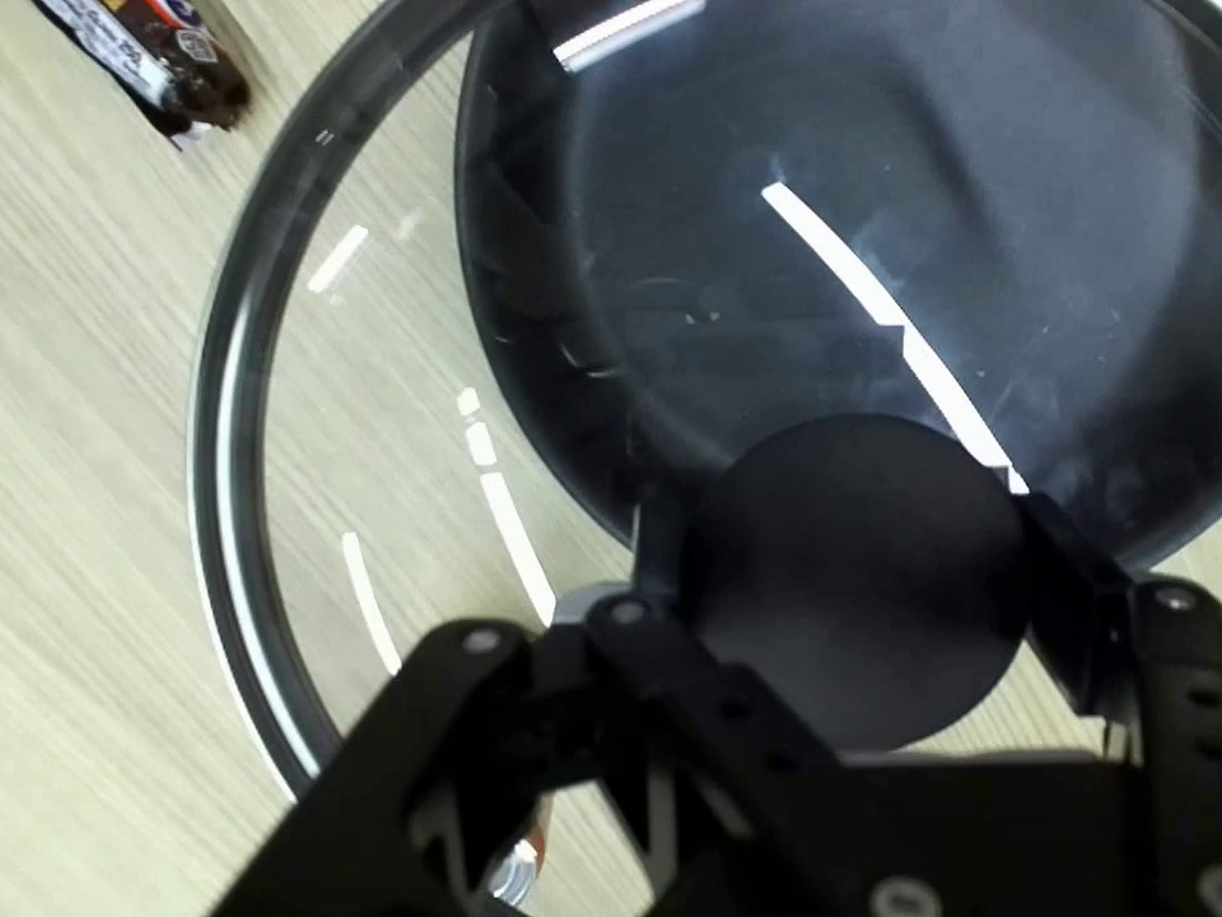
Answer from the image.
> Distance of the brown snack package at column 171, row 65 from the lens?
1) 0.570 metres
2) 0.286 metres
2
